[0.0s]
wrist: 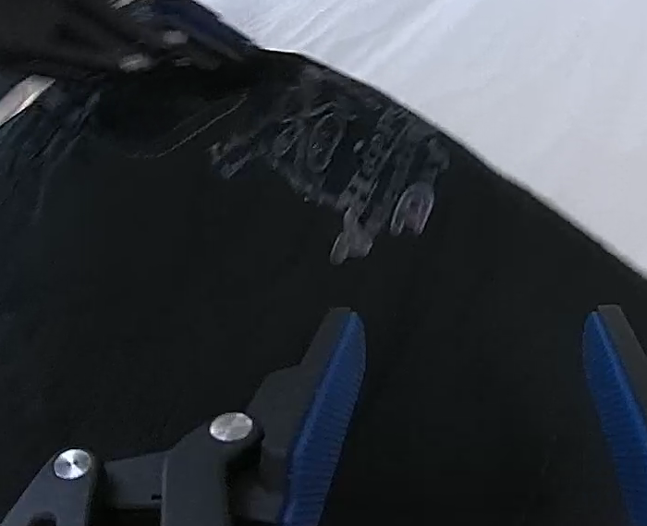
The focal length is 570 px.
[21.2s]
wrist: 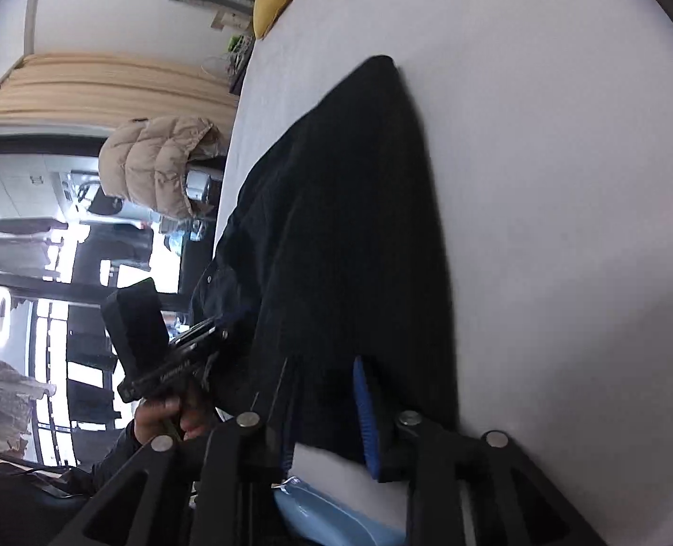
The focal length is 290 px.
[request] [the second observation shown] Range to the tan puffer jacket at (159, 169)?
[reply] 1101 mm.
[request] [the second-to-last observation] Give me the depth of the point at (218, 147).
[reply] 255 mm.
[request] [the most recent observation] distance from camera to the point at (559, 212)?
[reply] 76 mm.
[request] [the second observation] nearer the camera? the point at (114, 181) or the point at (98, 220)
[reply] The point at (114, 181).
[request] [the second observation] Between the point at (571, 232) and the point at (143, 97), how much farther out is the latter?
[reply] 1126 mm.
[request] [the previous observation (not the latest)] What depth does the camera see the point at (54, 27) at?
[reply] 204 mm.
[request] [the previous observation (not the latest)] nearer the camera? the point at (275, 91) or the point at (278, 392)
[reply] The point at (278, 392).
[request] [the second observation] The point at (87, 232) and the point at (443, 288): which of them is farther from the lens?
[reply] The point at (87, 232).
